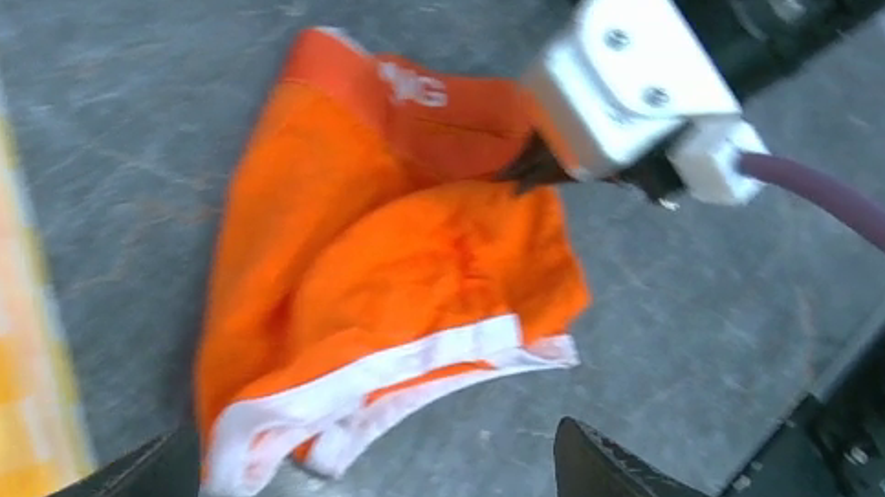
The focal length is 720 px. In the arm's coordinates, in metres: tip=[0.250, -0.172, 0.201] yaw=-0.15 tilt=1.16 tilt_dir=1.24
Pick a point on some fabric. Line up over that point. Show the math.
Fabric: at (383, 279)
Where the gripper would land: (234, 481)
Offset right in the picture ≈ 0.070 m
Offset up in the picture ≈ 0.098 m
Picture right, in the arm's axes = (cos(yaw), sin(yaw)) = (cos(-0.15), sin(-0.15)) = (0.989, -0.149)
Picture up, in the arm's axes = (-sin(yaw), cos(yaw)) = (0.149, 0.989)
Move = offset right × picture right + offset up × picture up = 0.070 × (0.989, -0.149) + 0.098 × (0.149, 0.989) = (0.084, 0.086) m
Goal = tip + move = (0.250, -0.172) + (0.084, 0.086) = (0.334, -0.086) m
Distance to move = √(0.084² + 0.086²) = 0.120 m
Lined up already (within 0.02 m)? 0.120 ≥ 0.02, so no
